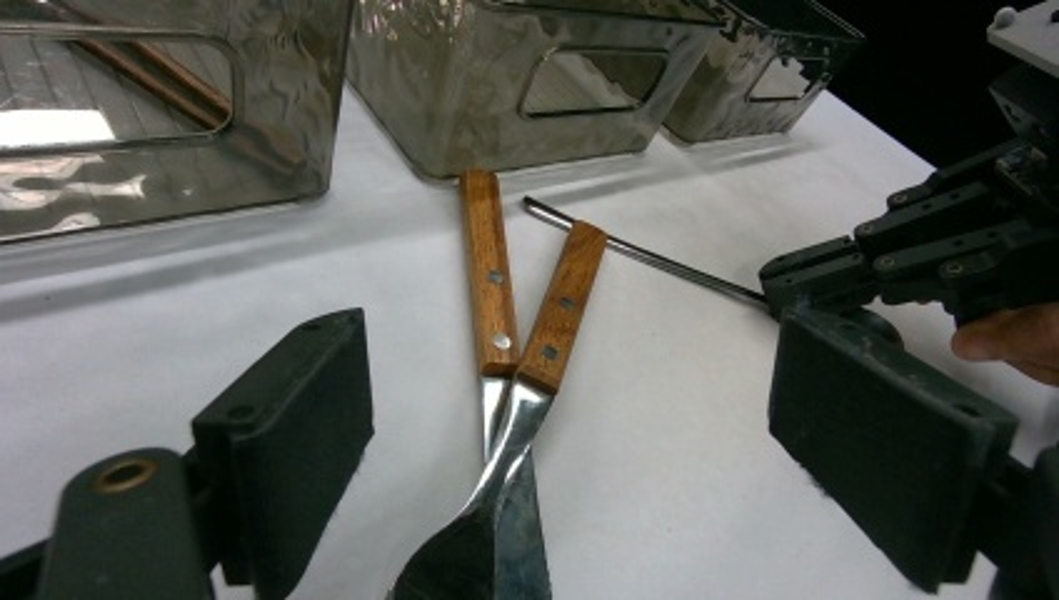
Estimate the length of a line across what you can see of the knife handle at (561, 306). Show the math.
Actual size: about 1.4 cm
Edges: (541, 300), (582, 313)
Size in pixels = sqrt((582 - 541)^2 + (313 - 300)^2) = 43 px
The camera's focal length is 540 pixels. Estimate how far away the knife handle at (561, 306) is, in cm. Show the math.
Depth = focal length * actual size / size in pixels = 540 * 1.4 / 43 = 17.6 cm
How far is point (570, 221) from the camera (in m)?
0.237
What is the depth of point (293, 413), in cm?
6.8
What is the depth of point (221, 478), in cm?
6.3
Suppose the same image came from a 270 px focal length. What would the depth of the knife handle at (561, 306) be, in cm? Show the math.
Depth = focal length * actual size / size in pixels = 270 * 1.4 / 43 = 8.8 cm
